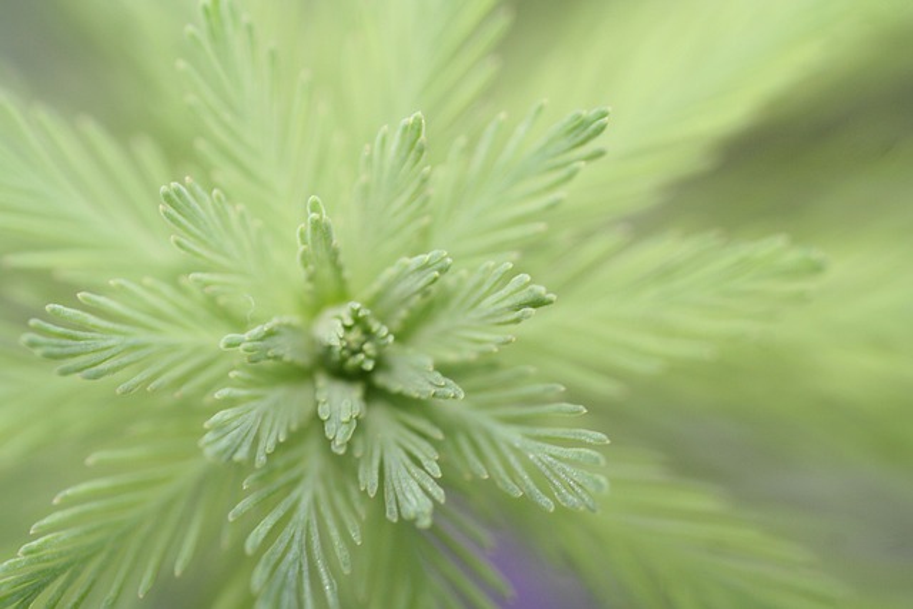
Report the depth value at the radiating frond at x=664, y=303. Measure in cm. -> around 11.2 cm
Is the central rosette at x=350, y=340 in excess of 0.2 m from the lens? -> no
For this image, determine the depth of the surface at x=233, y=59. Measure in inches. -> around 4.2 in
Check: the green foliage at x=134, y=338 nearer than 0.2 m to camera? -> yes
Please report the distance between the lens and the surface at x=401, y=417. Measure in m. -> around 0.104 m
